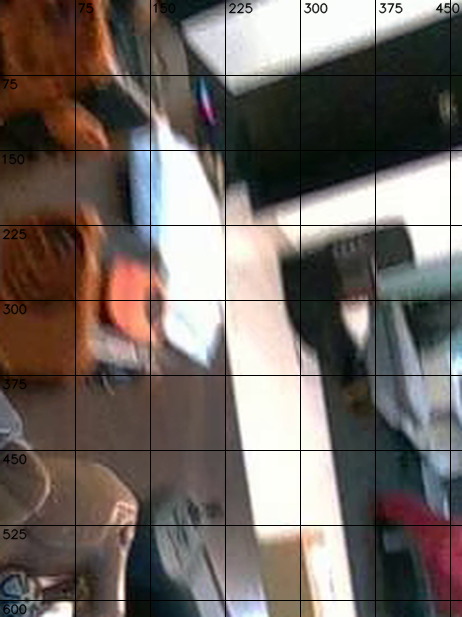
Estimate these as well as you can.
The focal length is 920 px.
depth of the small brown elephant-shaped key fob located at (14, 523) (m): 0.10
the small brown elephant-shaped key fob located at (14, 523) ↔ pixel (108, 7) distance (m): 0.43
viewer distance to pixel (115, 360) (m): 0.45
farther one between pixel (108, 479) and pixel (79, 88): pixel (79, 88)
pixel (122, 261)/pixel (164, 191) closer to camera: pixel (122, 261)
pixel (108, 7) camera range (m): 0.49
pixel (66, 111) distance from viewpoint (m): 0.48
